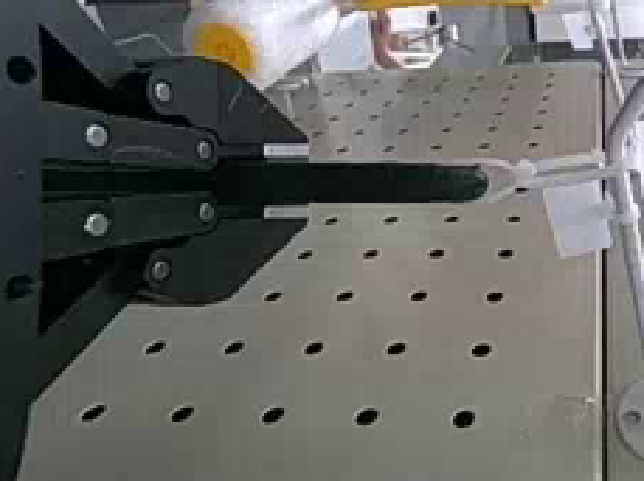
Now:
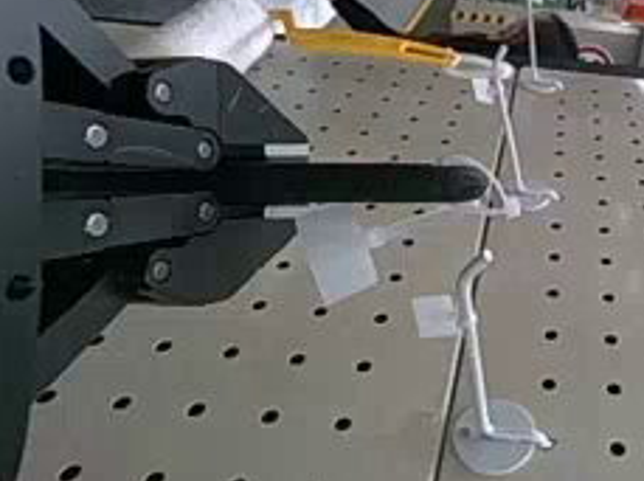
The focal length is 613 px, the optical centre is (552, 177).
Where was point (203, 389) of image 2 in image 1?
[282, 391]
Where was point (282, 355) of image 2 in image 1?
[377, 346]
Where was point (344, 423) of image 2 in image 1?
[465, 417]
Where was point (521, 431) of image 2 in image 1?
out of view
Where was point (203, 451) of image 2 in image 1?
[283, 464]
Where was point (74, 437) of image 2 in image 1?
[122, 457]
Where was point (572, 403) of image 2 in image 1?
out of view
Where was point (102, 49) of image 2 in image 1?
on the gripper
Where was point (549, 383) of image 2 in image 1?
out of view
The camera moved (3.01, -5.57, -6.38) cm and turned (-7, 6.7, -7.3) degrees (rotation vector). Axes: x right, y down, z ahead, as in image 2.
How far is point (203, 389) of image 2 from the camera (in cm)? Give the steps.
In image 1: (282, 391)
Lens distortion: small
Corrected for the turn = (282, 391) rotated by (7, -6.7, 7.3) degrees = (180, 280)
Parallax in y = 280 - 389 = -109 px
Pixels from centre = 280 - 177 = 103 px
Depth = (focal length * move down - pixels from centre * move ahead) / parallax = (613 * (-5.57) - 103 * (-6.38)) / (-109) = (-3414.41 - (-657.14)) / (-109) = -2757.27 / (-109) = 25.3 cm
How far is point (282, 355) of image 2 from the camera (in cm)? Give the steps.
In image 1: (377, 346)
Lens distortion: small
Corrected for the turn = (377, 346) rotated by (7, -6.7, 7.3) degrees = (286, 245)
Parallax in y = 245 - 355 = -110 px
Pixels from centre = 245 - 177 = 68 px
Depth = (focal length * move down - pixels from centre * move ahead) / parallax = (613 * (-5.57) - 68 * (-6.38)) / (-110) = (-3414.41 - (-433.84)) / (-110) = -2980.57 / (-110) = 27.1 cm
